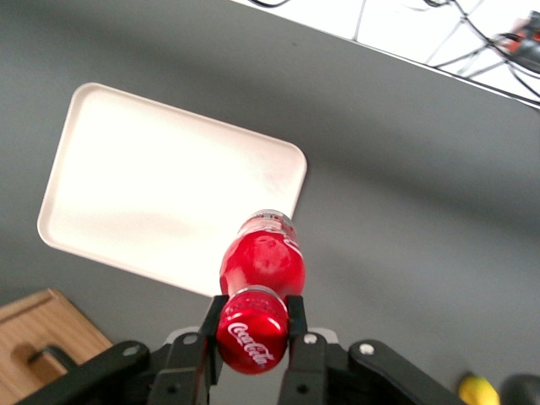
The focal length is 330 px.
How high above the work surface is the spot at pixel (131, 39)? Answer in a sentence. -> The spot at pixel (131, 39) is 0.0 inches above the work surface.
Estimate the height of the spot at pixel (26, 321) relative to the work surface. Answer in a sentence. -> The spot at pixel (26, 321) is 2.9 inches above the work surface.
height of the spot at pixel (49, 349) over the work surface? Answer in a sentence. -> Relative to the work surface, the height of the spot at pixel (49, 349) is 3.7 inches.
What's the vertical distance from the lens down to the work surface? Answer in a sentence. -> The camera is 20.3 inches above the work surface.
